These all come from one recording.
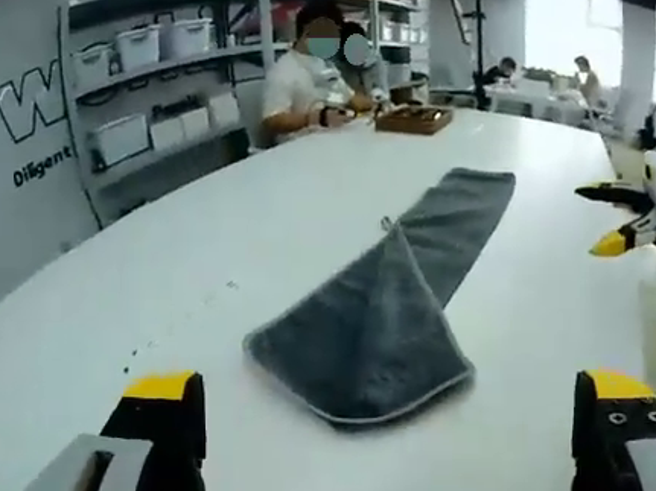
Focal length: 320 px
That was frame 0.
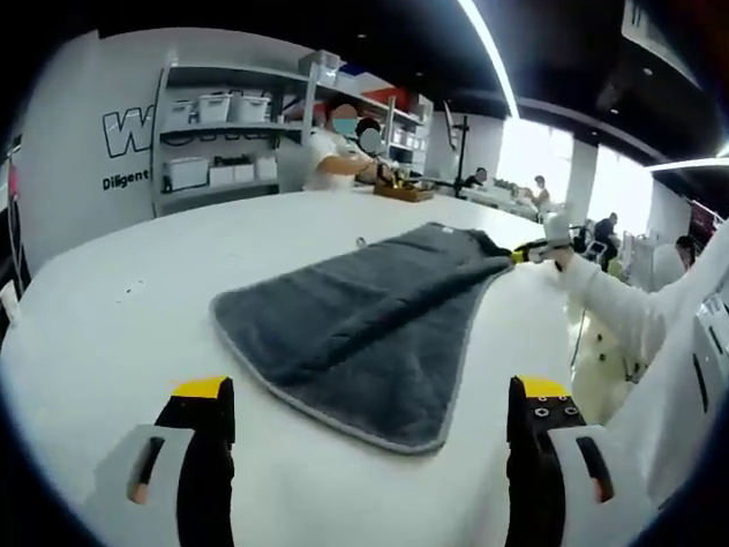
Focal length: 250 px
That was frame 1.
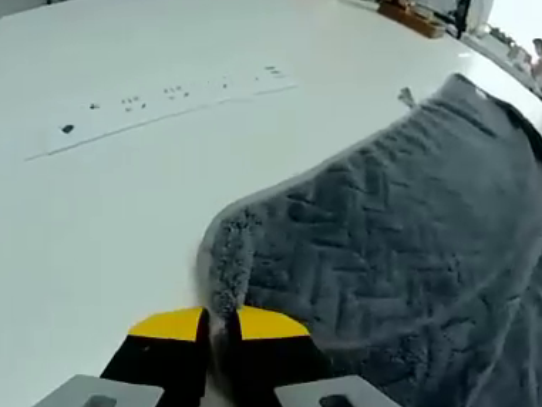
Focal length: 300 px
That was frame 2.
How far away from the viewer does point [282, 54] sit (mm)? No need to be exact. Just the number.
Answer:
369
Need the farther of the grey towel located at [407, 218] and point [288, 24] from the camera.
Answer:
point [288, 24]
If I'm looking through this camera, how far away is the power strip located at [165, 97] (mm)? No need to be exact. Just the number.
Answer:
244
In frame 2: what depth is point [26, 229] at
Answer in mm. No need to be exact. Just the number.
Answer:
130
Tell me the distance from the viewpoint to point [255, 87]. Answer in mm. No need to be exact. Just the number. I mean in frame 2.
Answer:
287
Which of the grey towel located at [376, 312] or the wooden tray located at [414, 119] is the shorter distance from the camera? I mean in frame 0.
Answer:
grey towel
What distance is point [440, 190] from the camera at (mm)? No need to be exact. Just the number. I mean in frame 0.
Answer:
671
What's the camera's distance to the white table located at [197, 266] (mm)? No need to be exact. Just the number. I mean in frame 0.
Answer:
571
